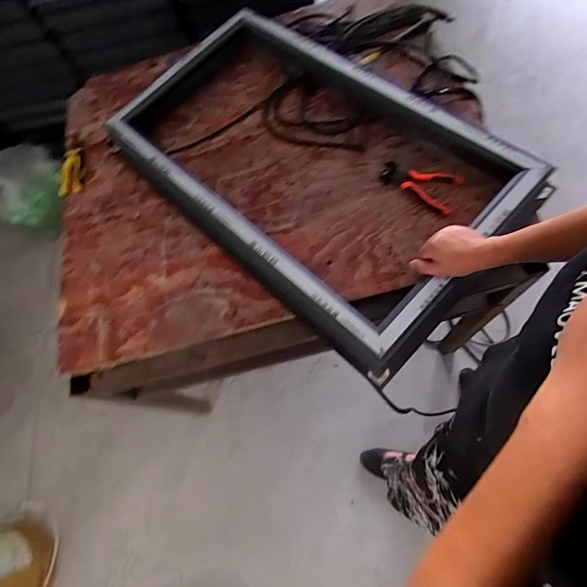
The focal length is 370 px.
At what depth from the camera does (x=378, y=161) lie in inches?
33.28

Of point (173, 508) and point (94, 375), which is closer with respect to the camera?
point (94, 375)

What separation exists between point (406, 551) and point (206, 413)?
31.45 inches

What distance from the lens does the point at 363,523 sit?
1.24 metres

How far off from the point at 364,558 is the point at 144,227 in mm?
1216

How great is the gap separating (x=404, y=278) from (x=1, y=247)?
192.1cm

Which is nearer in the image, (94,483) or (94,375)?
(94,375)

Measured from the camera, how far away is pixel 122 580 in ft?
4.08

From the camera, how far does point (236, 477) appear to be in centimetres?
137.1

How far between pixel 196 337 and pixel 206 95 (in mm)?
697

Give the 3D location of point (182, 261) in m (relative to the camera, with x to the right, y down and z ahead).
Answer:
(-0.249, -0.072, 0.830)

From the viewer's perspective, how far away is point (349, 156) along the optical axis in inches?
34.54

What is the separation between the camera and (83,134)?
102.2 cm

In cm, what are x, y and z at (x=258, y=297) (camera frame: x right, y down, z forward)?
(-7.3, 0.7, 76.7)

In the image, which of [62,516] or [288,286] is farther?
[62,516]

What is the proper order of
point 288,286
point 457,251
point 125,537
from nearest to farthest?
point 457,251
point 288,286
point 125,537

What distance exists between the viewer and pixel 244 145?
938 millimetres

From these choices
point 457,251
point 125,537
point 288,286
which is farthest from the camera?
point 125,537

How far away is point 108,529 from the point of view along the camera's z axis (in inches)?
50.51

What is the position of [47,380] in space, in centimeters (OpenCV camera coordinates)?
(-100.0, 35.3, 150.0)

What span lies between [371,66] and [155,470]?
1456 mm

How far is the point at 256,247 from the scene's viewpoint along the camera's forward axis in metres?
0.72

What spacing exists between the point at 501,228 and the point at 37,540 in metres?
1.70
